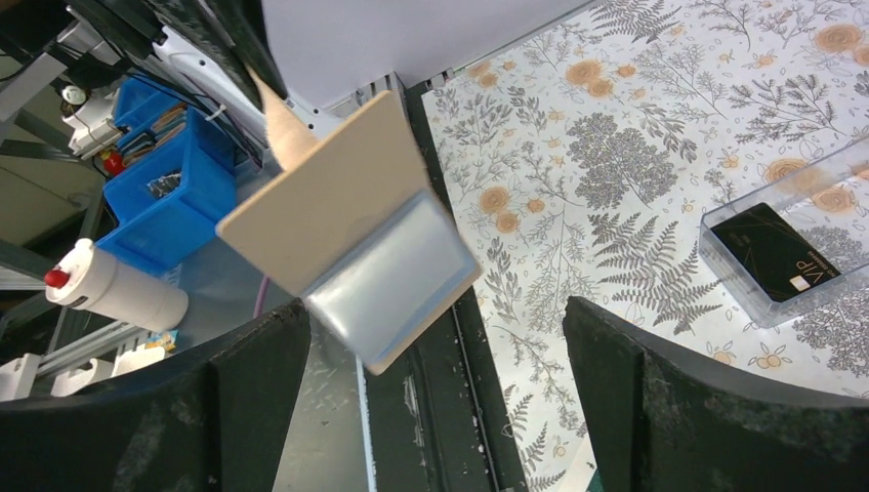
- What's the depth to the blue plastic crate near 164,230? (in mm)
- Depth: 711 millimetres.
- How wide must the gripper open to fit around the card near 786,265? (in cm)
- I'd put it at 5.1 centimetres.
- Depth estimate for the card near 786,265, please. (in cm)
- The depth is 35.2 centimetres.
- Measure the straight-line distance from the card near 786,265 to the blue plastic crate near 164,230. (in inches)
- That's roughly 31.8 inches.
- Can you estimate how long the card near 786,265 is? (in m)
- Probably 0.080 metres.
